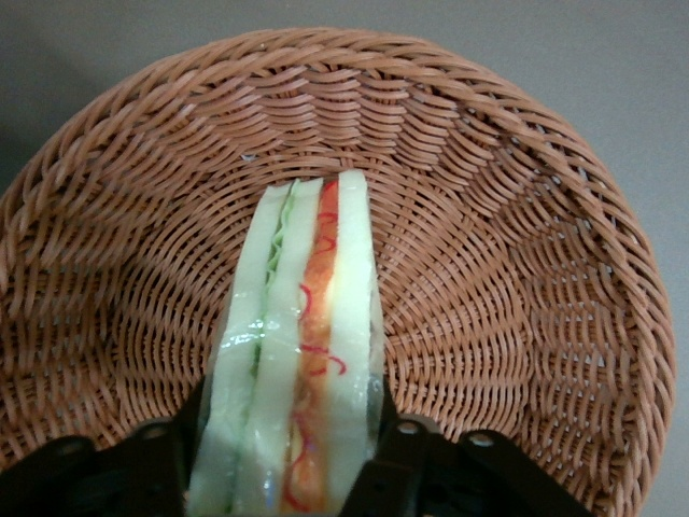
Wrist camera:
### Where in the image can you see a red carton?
Not in frame.

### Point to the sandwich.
(307, 323)

